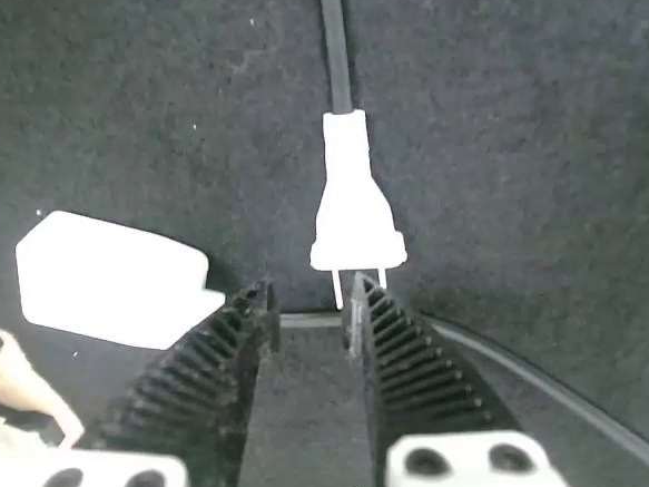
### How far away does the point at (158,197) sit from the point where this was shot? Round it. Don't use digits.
six inches

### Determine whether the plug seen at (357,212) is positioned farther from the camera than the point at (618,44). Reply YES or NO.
YES

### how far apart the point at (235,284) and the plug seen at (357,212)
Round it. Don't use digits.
two inches

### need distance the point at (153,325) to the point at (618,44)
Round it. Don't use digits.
five inches

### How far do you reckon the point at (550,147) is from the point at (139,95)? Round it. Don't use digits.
four inches

